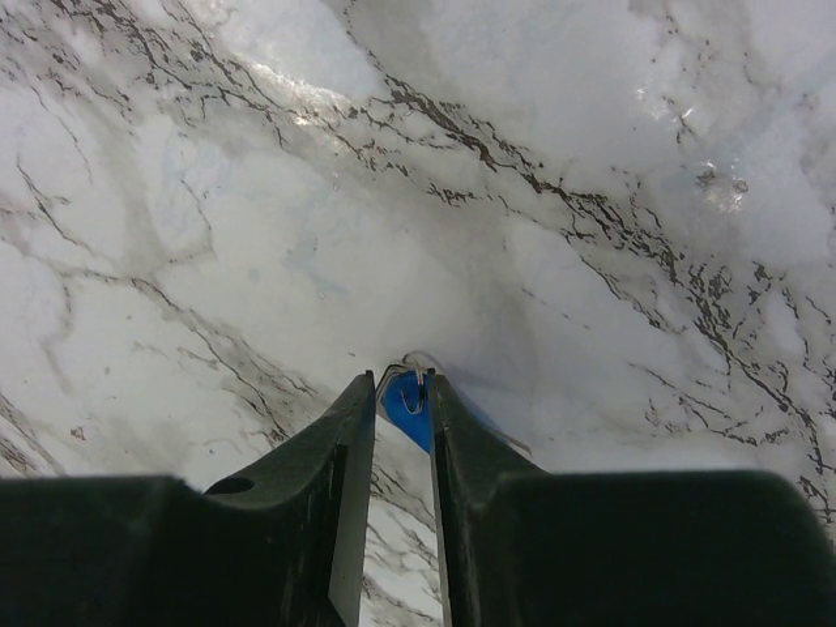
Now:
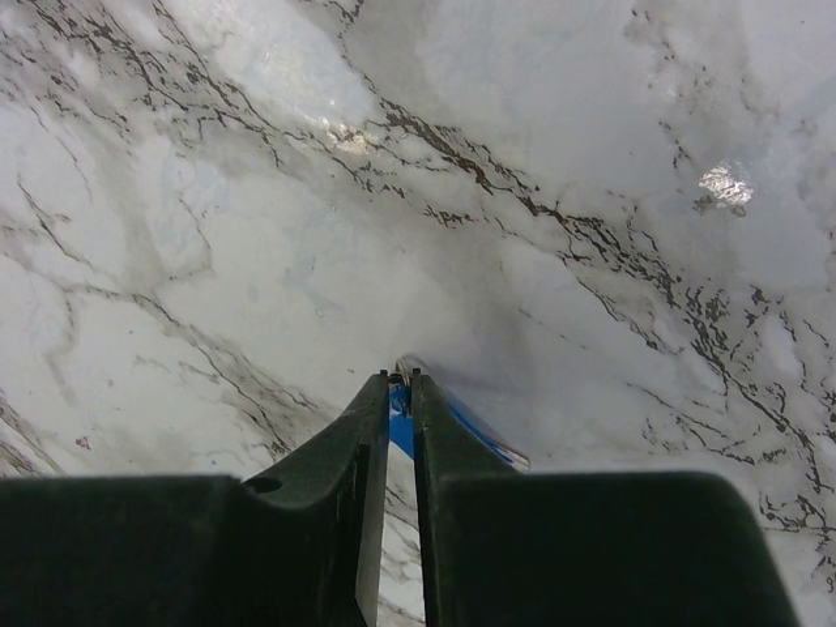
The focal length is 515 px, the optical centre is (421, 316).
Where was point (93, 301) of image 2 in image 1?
[91, 285]
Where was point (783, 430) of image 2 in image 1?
[785, 409]
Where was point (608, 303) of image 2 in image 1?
[611, 282]
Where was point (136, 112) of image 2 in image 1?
[138, 91]
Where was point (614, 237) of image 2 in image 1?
[618, 213]
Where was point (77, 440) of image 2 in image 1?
[72, 431]
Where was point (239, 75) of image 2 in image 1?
[243, 52]
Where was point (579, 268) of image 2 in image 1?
[582, 246]
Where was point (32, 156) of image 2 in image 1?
[31, 136]
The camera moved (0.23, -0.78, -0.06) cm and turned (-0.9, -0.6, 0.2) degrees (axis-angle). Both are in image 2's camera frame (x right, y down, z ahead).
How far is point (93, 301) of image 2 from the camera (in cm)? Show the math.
Match in image 1: (91, 285)
Lens distortion: small
Without the rotation = (91, 285) rotated by (0.9, 0.6, -0.2) degrees = (98, 278)
Parallax in y = 278 - 301 = -23 px
Pixels from centre = 278 - 316 = -38 px
Depth = (focal length × move down - pixels from centre × move ahead) / parallax = (515 × (-0.78) - (-38) × (-0.06)) / (-23) = (-401.7 - 2.28) / (-23) = -403.98 / (-23) = 17.6 cm
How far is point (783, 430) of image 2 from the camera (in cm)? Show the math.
Match in image 1: (785, 409)
Lens distortion: small
Without the rotation = (785, 409) rotated by (0.9, 0.6, -0.2) degrees = (792, 400)
Parallax in y = 400 - 430 = -30 px
Pixels from centre = 400 - 316 = 84 px
Depth = (focal length × move down - pixels from centre × move ahead) / parallax = (515 × (-0.78) - 84 × (-0.06)) / (-30) = (-401.7 - (-5.04)) / (-30) = -396.66 / (-30) = 13.2 cm
